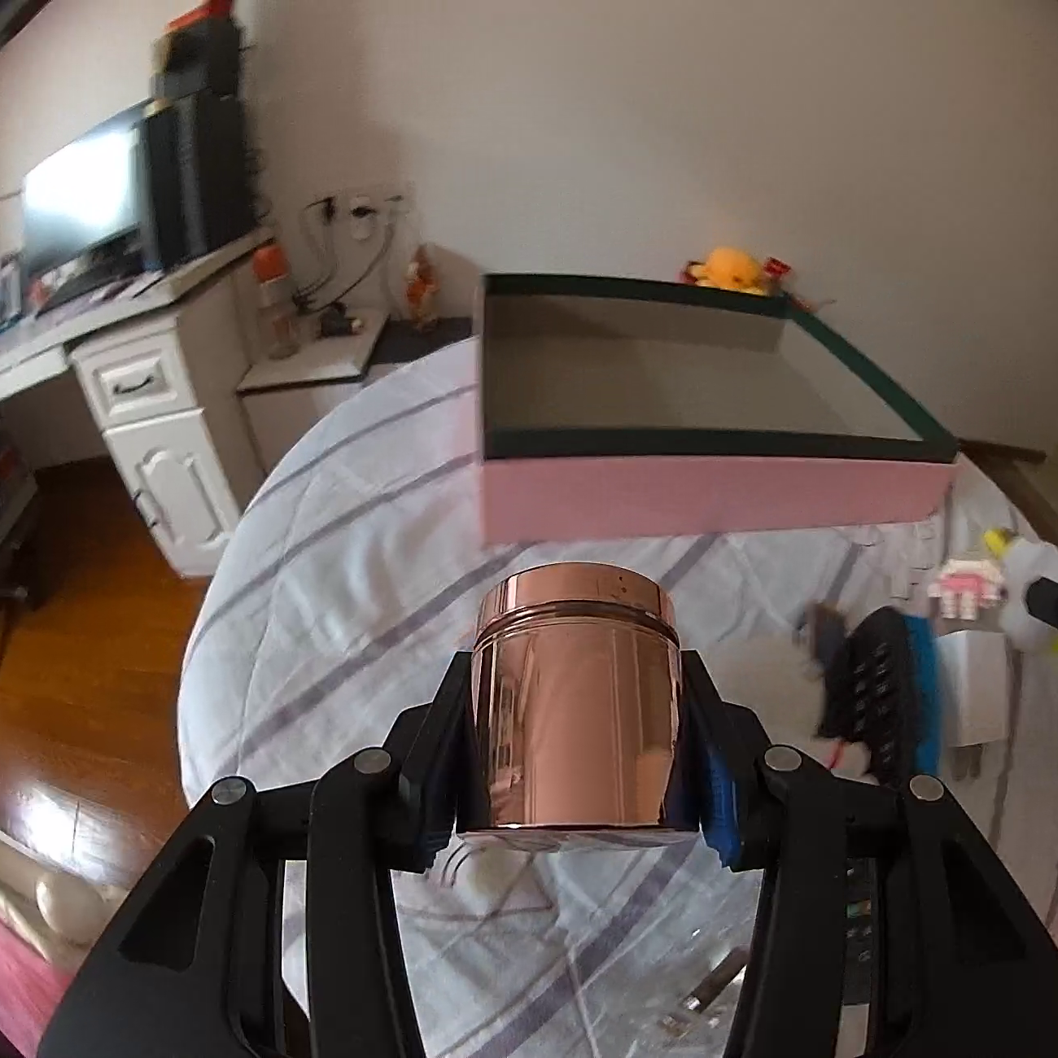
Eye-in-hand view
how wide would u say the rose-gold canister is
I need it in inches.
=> 1.5
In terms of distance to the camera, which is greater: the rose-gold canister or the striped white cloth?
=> striped white cloth
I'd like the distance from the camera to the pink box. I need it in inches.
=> 12.2
